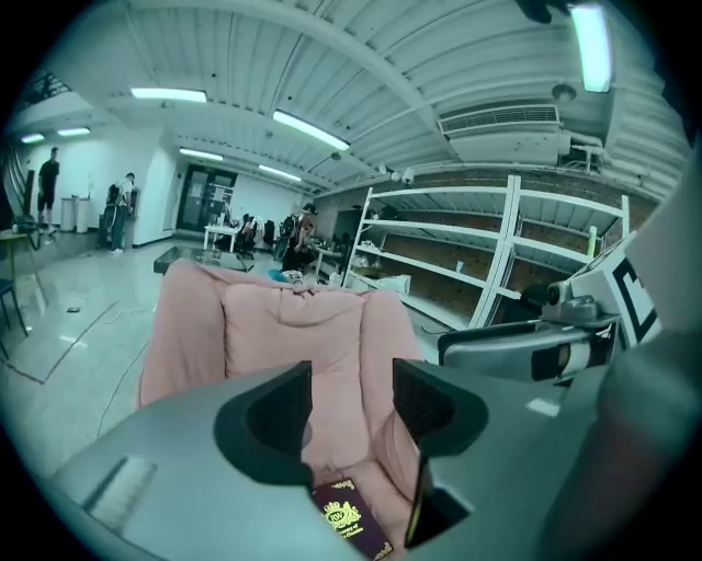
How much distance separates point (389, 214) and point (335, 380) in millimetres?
2273

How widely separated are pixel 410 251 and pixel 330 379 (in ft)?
7.856

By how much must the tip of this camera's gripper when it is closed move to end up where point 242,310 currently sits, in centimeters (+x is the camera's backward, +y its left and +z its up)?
(-18.8, 22.1, -0.7)

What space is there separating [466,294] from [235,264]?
7.773 feet

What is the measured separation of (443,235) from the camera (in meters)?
1.766

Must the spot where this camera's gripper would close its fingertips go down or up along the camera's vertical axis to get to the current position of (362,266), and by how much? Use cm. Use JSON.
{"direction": "up", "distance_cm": 25.5}

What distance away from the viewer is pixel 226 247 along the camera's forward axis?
3099 millimetres

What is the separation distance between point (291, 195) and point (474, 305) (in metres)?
5.465

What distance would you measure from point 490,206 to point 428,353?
1.861 meters

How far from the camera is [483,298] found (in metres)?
1.102

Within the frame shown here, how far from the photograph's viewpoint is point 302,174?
4.159 m

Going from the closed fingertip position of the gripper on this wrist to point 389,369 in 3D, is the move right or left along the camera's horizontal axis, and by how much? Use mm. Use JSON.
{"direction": "right", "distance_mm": 101}

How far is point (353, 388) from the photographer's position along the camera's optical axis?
39.7 cm

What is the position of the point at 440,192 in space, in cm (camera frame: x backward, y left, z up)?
(-153.3, -98.9, 95.9)

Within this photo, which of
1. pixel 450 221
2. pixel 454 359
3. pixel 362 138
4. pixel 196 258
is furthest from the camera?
pixel 362 138

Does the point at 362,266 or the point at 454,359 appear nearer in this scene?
the point at 454,359

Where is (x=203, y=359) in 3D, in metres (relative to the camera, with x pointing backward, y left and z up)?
(-0.213, 0.250, -0.137)

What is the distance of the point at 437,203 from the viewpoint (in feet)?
6.155

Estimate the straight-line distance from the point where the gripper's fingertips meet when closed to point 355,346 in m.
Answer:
0.348

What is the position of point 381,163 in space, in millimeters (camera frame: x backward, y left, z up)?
(-3039, -680, 2477)

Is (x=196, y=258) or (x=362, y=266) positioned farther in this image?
(x=362, y=266)

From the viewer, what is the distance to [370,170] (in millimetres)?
3262

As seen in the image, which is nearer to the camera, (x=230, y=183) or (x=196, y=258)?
(x=196, y=258)

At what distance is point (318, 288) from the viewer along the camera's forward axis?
0.455 m

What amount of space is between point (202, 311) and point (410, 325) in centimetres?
50.8

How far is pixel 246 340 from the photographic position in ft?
0.952

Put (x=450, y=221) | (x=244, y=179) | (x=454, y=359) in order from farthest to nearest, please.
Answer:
1. (x=244, y=179)
2. (x=450, y=221)
3. (x=454, y=359)
